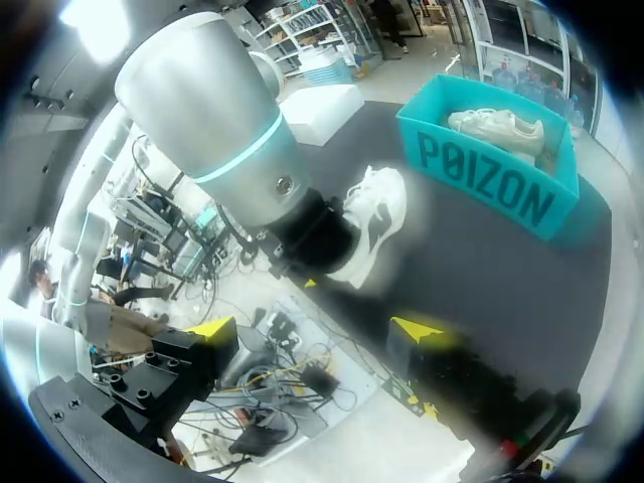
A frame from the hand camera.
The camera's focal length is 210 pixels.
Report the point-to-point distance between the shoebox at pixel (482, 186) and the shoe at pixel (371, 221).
254 millimetres.
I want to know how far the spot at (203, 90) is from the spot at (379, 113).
727 millimetres.
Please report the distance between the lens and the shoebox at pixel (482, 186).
319 millimetres.
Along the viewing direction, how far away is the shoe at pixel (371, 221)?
383 millimetres.
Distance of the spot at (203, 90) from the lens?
89 millimetres.
